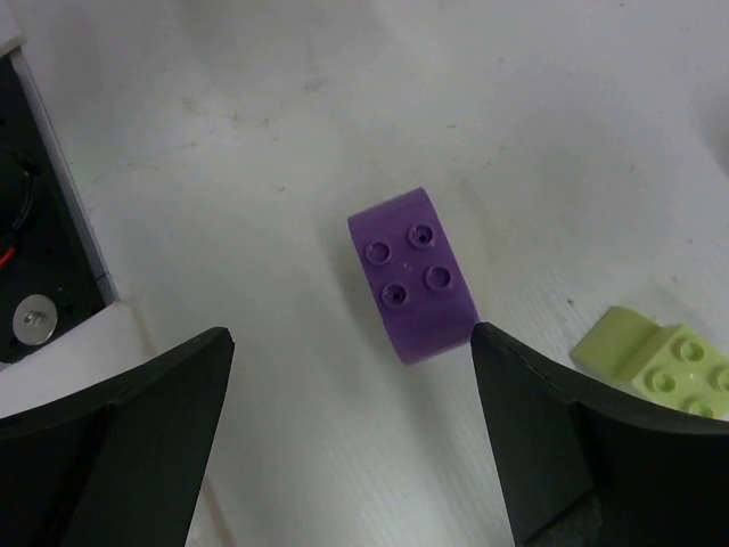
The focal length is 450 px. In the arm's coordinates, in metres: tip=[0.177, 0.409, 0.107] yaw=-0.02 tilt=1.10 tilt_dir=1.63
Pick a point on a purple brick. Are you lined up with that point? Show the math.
Purple brick: pixel (422, 295)
Spot straight below the gripper: (384, 350)
Error right in the picture ≈ 0.023 m
Error up in the picture ≈ 0.013 m
Picture right, in the arm's axes = (cos(yaw), sin(yaw)) = (cos(-0.02), sin(-0.02)) = (1.000, -0.020)
Picture up, in the arm's axes = (-sin(yaw), cos(yaw)) = (0.020, 1.000)
Move = error right × picture right + error up × picture up = 0.023 × (1.000, -0.020) + 0.013 × (0.020, 1.000) = (0.023, 0.013) m
Target = tip + move = (0.177, 0.409) + (0.023, 0.013) = (0.200, 0.422) m
Length of the move = √(0.023² + 0.013²) = 0.026 m
Lined up (within 0.02 m)? 0.026 ≥ 0.02, so no
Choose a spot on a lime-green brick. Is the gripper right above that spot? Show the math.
Lime-green brick: pixel (666, 365)
Spot straight below the gripper: (384, 350)
Error right in the picture ≈ 0.113 m
Error up in the picture ≈ -0.012 m
Picture right, in the arm's axes = (cos(yaw), sin(yaw)) = (cos(-0.02), sin(-0.02)) = (1.000, -0.020)
Picture up, in the arm's axes = (-sin(yaw), cos(yaw)) = (0.020, 1.000)
Move = error right × picture right + error up × picture up = 0.113 × (1.000, -0.020) + (-0.012) × (0.020, 1.000) = (0.113, -0.014) m
Target = tip + move = (0.177, 0.409) + (0.113, -0.014) = (0.290, 0.395) m
Length of the move = √(0.113² + (-0.014)²) = 0.114 m
Lined up (within 0.02 m)? 0.114 ≥ 0.02, so no
